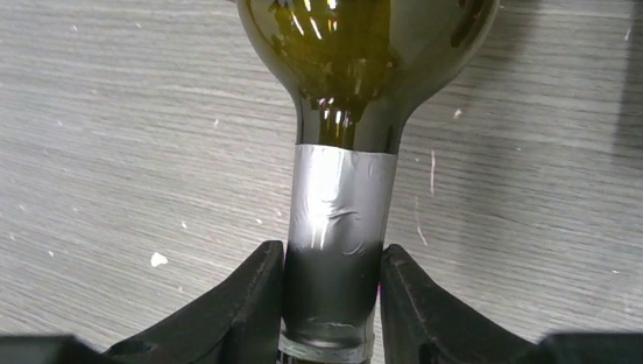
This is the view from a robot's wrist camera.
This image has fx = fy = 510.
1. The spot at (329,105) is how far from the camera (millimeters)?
~119 mm
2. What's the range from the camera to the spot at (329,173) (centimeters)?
~12.1 cm
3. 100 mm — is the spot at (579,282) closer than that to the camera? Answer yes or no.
No
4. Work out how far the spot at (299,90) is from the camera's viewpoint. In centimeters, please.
~12.3 cm
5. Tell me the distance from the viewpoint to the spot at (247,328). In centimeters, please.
~9.2 cm
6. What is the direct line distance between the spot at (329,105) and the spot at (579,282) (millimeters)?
~126 mm
